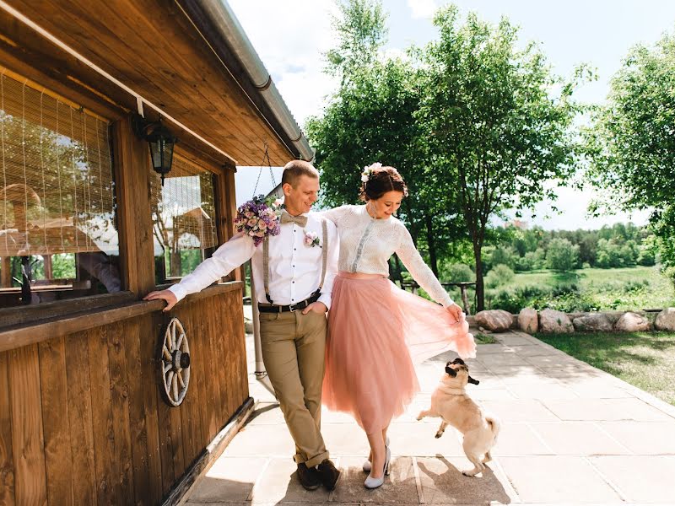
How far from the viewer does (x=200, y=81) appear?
2.52m

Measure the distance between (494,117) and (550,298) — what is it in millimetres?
4026

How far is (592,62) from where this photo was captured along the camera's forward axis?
995cm

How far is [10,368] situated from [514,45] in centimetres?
1083

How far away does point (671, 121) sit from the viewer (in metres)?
9.00

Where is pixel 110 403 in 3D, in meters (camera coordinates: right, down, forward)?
(-1.08, 0.72, 2.15)

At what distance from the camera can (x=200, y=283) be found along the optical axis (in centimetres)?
265

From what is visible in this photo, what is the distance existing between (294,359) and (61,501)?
1397 millimetres

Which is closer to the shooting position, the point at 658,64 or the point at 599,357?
the point at 599,357

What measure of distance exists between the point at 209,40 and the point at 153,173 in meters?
1.20

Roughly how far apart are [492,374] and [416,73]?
756 cm

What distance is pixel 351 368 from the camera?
2.91m

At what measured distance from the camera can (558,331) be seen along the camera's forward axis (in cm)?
794

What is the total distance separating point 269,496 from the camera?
2.78 meters

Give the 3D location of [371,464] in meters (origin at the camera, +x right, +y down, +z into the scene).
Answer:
(0.22, 1.36, 2.93)

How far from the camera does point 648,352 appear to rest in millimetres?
6246

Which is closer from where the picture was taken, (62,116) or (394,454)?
(62,116)

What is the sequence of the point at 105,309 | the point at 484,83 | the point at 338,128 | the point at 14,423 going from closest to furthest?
the point at 14,423 < the point at 105,309 < the point at 484,83 < the point at 338,128

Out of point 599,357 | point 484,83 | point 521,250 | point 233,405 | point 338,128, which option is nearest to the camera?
point 233,405

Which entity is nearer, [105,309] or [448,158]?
[105,309]

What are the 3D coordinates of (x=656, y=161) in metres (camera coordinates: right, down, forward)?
(6.30, -1.81, 9.18)

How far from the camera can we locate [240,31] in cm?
214

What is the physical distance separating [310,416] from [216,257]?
1.14m
